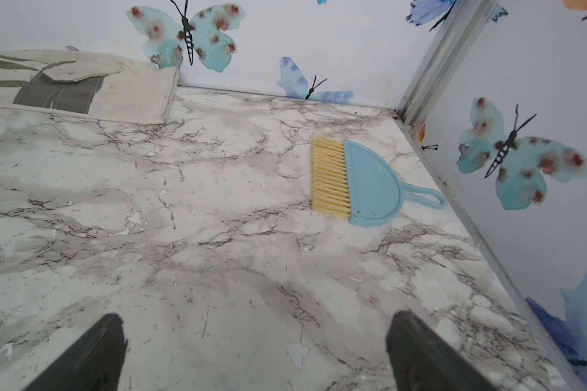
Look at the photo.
> how far sideways is the blue hand brush from the tool tip
Measure in centimetres. No need to be exact. Write numbers in words.
Right twelve centimetres.
> What's the along-axis gap between the gripper tips and the blue hand brush in centimetres? No need to be exact. Write numbers in words.
Twenty-two centimetres.
